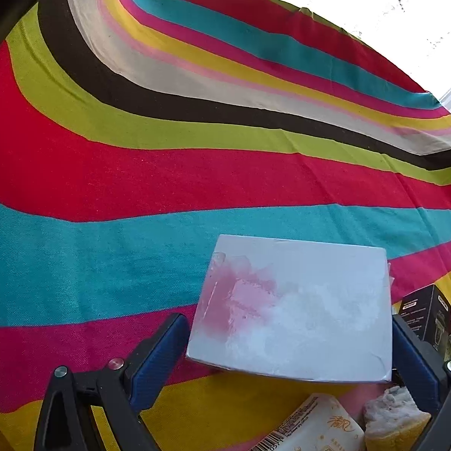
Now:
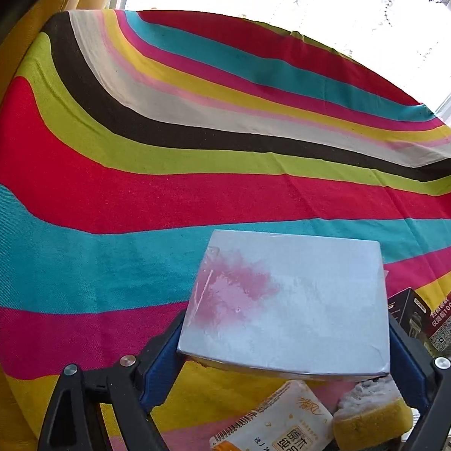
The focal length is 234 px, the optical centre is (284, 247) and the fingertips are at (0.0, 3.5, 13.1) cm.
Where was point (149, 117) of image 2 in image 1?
[144, 87]
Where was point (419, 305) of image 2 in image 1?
[442, 302]
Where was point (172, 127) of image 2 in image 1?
[171, 98]
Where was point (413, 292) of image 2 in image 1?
[437, 289]
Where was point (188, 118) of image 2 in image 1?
[189, 90]
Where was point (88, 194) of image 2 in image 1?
[69, 173]
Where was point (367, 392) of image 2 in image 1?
[400, 401]
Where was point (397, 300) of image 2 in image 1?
[420, 297]
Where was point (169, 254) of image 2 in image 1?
[166, 245]
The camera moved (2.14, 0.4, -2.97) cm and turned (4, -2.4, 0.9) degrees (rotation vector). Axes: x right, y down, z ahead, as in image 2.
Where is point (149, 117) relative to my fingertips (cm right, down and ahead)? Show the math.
In image 1: (144, 87)
Lens distortion: too large to triangulate
Depth ≈ 21.2 cm
Right of the camera ≈ -16.1 cm
Down from the camera ≈ -15.4 cm
Offset = (right, down, depth) - fingertips = (-16.1, -15.4, 21.2) - (0.0, 3.5, 13.1) = (-16.1, -18.9, 8.1) cm
Would the fingertips close on that exact spot? no
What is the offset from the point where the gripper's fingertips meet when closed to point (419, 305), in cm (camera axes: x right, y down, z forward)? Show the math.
In image 1: (442, 302)
Lens distortion: too large to triangulate
Depth ≈ 19.0 cm
Right of the camera ≈ 12.8 cm
Down from the camera ≈ 5.5 cm
Offset = (right, down, depth) - fingertips = (12.8, 5.5, 19.0) - (0.0, 3.5, 13.1) = (12.8, 2.0, 5.9) cm
Would the fingertips close on that exact spot? no
